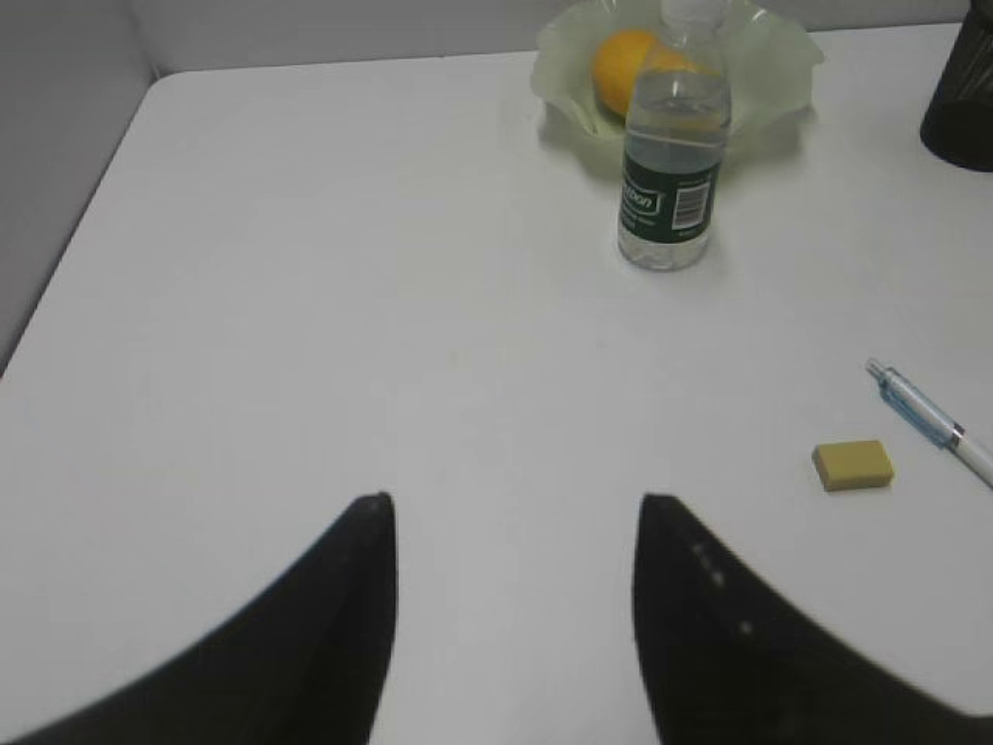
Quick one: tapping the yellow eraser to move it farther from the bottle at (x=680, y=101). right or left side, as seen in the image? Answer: left
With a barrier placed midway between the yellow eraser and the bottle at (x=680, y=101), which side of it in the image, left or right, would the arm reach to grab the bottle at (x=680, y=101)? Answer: left
